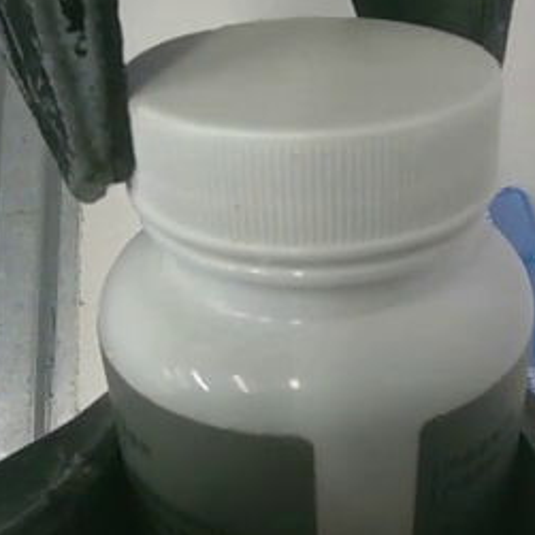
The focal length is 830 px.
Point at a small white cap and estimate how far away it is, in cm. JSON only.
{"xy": [310, 139], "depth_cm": 7.2}
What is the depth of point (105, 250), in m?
0.350
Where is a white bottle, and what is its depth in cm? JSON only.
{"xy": [318, 310], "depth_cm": 8.1}
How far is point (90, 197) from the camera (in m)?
0.086
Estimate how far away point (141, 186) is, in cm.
8.2
